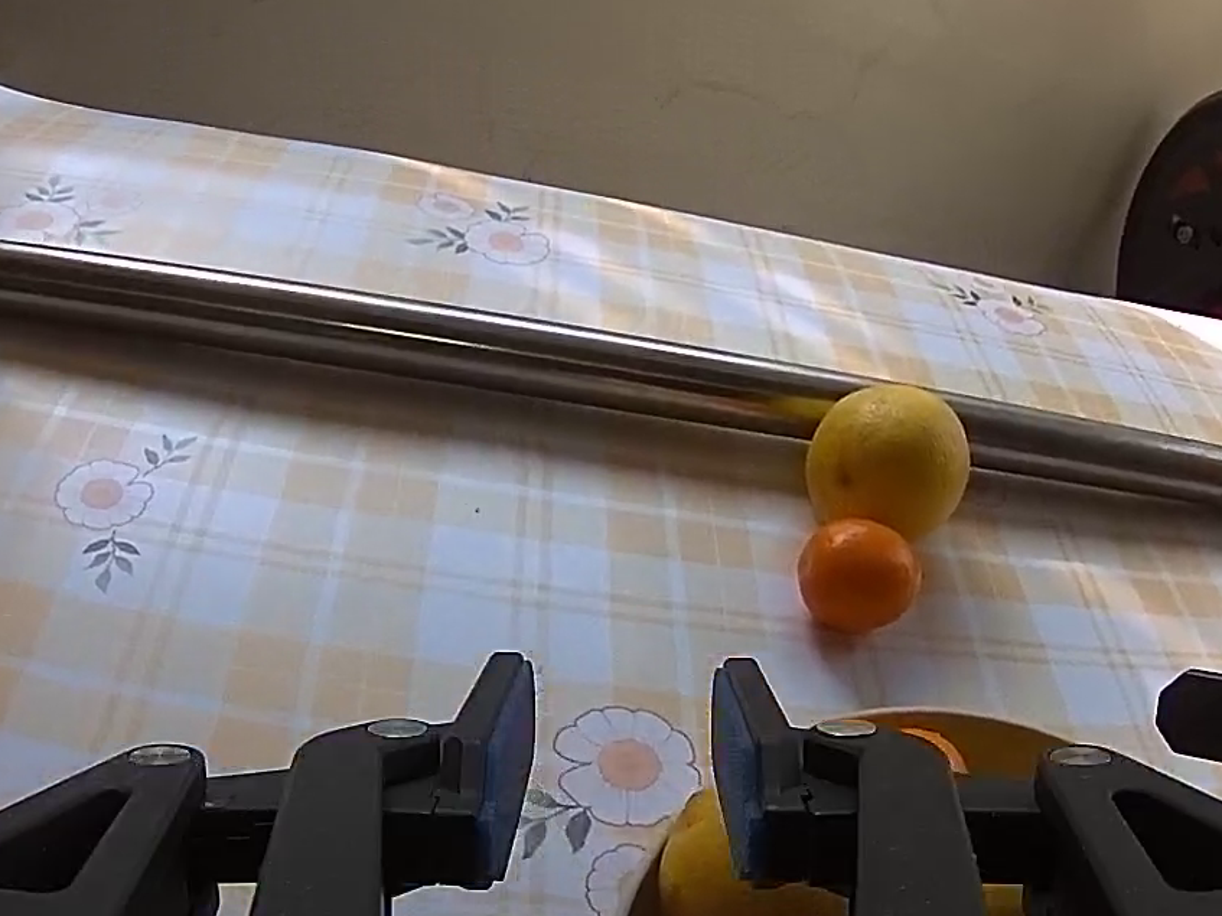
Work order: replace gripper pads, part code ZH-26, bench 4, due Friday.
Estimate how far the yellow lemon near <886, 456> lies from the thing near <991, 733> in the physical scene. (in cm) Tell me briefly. Somewhere around 10.1cm.
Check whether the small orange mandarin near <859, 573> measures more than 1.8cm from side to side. Yes
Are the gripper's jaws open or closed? The gripper is open.
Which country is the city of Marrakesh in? Morocco
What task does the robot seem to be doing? Sorting or picking up fruit
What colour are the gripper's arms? The gripper's arms are black.
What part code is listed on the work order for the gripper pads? ZH-26
